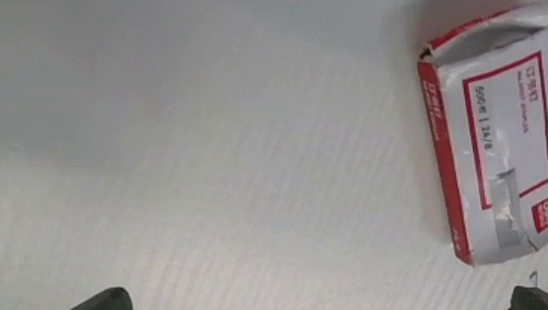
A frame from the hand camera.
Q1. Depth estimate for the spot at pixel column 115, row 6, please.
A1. Approx. 17.1 cm

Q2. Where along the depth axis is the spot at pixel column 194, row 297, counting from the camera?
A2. Approx. 20.0 cm

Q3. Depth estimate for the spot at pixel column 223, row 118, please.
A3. Approx. 18.5 cm

